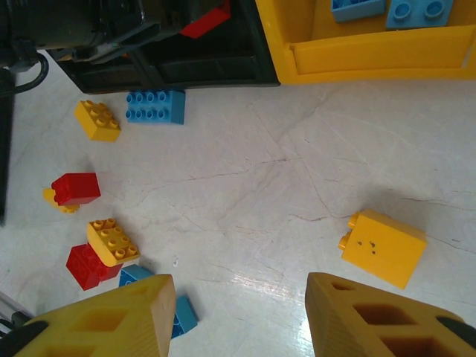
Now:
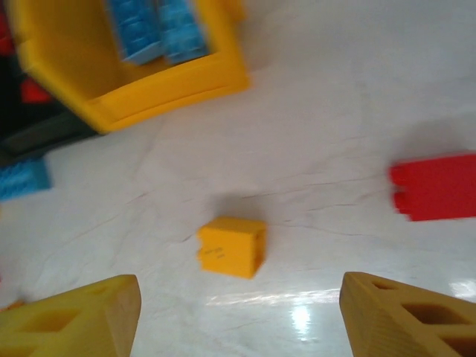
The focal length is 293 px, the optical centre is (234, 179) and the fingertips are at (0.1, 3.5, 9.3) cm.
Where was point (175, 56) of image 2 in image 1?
[399, 19]
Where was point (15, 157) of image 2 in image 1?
[165, 83]
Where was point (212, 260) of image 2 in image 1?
[358, 253]
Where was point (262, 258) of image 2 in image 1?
[413, 271]
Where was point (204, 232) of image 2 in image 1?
[359, 220]
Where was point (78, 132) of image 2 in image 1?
[250, 75]
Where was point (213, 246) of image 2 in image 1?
[365, 239]
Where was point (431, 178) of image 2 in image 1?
out of view
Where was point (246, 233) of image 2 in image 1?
[417, 239]
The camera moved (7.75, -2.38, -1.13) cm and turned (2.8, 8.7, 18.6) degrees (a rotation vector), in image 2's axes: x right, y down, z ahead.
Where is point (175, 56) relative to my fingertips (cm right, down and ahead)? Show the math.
In image 1: (399, 19)
Lens distortion: small
Corrected for the turn = (399, 19) rotated by (-2.8, -8.7, -18.6) degrees = (291, 12)
Shift in x = 291 − 175 = 116 px
Pixels from centre = 291 − 234 = 57 px
Depth = (focal length × move right − pixels from centre × move ahead) ÷ shift = (293 × 7.75 − 57 × (-1.13)) ÷ 116 = (2270.75 − (-64.41)) ÷ 116 = 2335.16 ÷ 116 = 20.1 cm
Right of the camera = (x − centre x) × depth ÷ focal length = (175 − 234) × 20.1 ÷ 293 = -4.0 cm
Down from the camera = (y − centre y) × depth ÷ focal length = (56 − 179) × 20.1 ÷ 293 = -8.4 cm
Offset = (right, down, depth) − fingertips = (-4.0, -8.4, 20.1) − (0.1, 3.5, 9.3) = (-4.1, -11.9, 10.8) cm
If I closed now, would that point be between the fingertips? no
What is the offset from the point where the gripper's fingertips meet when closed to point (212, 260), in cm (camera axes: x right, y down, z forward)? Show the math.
In image 1: (358, 253)
Lens distortion: small
Corrected for the turn = (358, 253) rotated by (-2.8, -8.7, -18.6) degrees = (328, 229)
Shift in x = 328 − 212 = 116 px
Pixels from centre = 328 − 234 = 94 px
Depth = (focal length × move right − pixels from centre × move ahead) ÷ shift = (293 × 7.75 − 94 × (-1.13)) ÷ 116 = (2270.75 − (-106.22)) ÷ 116 = 2376.97 ÷ 116 = 20.5 cm
Right of the camera = (x − centre x) × depth ÷ focal length = (212 − 234) × 20.5 ÷ 293 = -1.5 cm
Down from the camera = (y − centre y) × depth ÷ focal length = (260 − 179) × 20.5 ÷ 293 = 5.7 cm
Offset = (right, down, depth) − fingertips = (-1.5, 5.7, 20.5) − (0.1, 3.5, 9.3) = (-1.6, 2.2, 11.2) cm
If I closed now, would that point be between the fingertips? no
